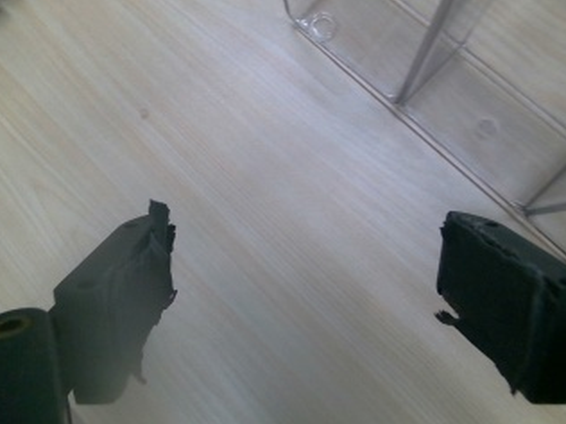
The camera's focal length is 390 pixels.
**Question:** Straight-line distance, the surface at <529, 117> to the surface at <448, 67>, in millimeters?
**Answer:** It comes to 47 millimeters.

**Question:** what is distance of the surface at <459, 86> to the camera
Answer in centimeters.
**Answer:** 20.2 centimeters, roughly.

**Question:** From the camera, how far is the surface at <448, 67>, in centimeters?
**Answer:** Depth: 20.3 centimeters.

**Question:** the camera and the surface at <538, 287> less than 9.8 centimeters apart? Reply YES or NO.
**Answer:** YES

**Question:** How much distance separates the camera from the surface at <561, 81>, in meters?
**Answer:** Around 0.195 meters.

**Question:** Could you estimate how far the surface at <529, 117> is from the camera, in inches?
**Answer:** Its depth is about 7.7 inches.

